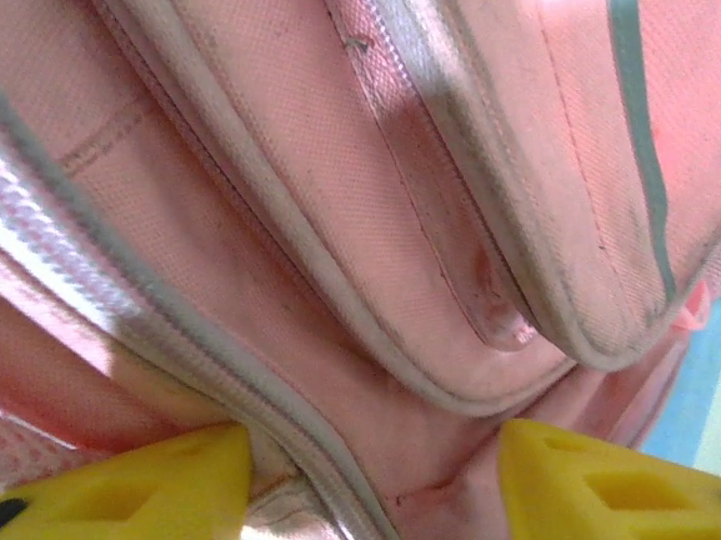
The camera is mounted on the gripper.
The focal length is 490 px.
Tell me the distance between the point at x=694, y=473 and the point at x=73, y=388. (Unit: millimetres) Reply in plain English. Best guess: 91 millimetres.
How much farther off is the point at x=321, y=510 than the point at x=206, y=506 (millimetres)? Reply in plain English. Approximately 24 millimetres.
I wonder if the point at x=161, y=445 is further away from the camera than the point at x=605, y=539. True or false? true
